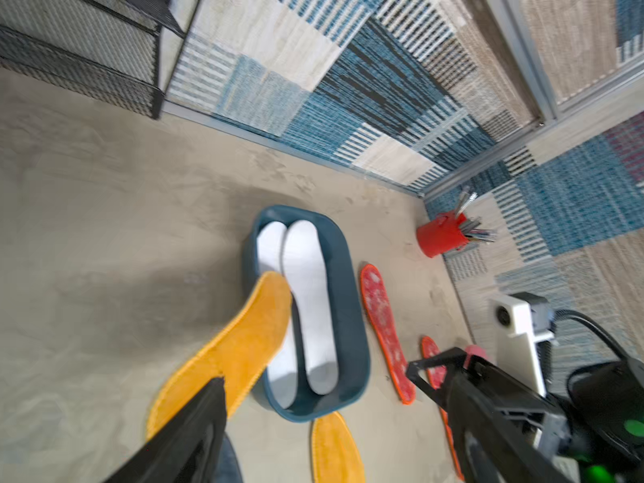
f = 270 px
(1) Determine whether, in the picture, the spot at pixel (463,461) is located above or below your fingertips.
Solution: below
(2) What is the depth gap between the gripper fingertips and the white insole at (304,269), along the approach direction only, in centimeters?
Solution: 27.2
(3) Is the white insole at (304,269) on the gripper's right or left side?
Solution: left
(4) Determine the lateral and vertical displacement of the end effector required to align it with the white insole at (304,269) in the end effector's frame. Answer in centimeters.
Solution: left by 5.1 and down by 13.5
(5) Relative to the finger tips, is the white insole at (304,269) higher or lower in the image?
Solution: higher
